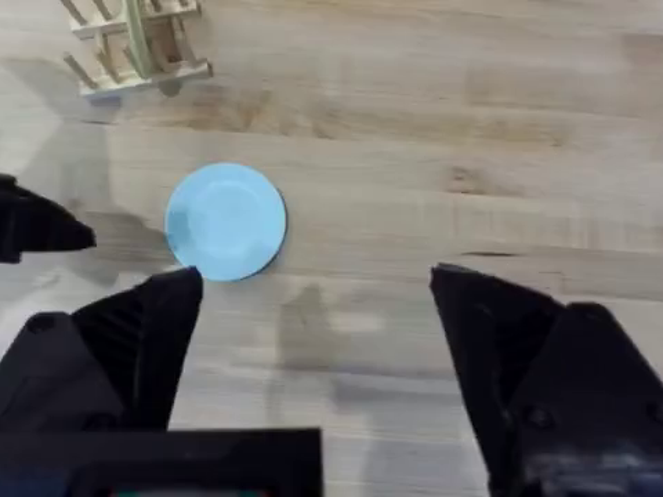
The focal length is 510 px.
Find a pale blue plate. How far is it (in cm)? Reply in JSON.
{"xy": [225, 213], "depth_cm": 48.5}
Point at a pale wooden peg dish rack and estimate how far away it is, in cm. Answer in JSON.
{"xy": [145, 26], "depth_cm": 43.4}
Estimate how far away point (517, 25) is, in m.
0.52
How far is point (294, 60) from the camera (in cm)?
51.2
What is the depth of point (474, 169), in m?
0.50
